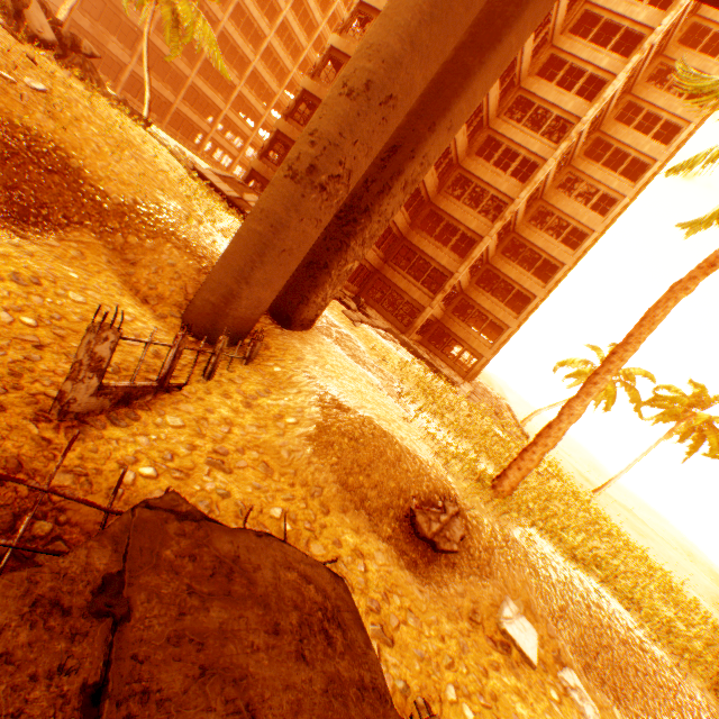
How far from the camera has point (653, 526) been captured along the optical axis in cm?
4991

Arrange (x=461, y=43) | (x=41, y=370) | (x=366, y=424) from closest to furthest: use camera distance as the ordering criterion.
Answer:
(x=41, y=370)
(x=366, y=424)
(x=461, y=43)

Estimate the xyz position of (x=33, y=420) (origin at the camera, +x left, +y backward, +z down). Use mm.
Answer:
(3965, -4367, 744)

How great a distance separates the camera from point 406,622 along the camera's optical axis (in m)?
5.30

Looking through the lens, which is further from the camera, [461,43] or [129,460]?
[461,43]

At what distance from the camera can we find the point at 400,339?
20734 millimetres

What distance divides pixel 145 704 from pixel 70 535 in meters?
2.04

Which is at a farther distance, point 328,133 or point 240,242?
point 240,242

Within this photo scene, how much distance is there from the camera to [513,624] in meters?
6.63

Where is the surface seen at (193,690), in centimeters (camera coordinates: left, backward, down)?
(108, -234, 215)

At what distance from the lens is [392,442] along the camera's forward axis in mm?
8102

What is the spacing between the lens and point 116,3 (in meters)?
29.3

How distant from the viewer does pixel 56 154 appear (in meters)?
8.80

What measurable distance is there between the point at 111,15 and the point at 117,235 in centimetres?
4361

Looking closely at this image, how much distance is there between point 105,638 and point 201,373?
5.94 metres

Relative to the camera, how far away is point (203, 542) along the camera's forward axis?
3.58 metres

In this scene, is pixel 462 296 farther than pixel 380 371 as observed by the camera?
Yes

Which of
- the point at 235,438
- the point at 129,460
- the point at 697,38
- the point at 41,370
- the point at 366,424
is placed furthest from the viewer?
the point at 697,38

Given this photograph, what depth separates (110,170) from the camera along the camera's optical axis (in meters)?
9.96

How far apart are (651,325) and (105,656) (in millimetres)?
11259

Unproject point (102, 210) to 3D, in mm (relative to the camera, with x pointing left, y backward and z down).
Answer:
(6633, -9289, -3846)

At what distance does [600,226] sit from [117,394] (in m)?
31.7

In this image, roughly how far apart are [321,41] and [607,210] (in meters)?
40.1
